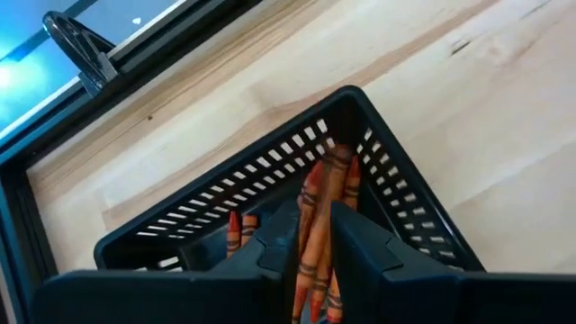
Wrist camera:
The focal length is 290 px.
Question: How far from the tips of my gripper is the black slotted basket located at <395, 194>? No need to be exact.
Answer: 0.06 meters, roughly.

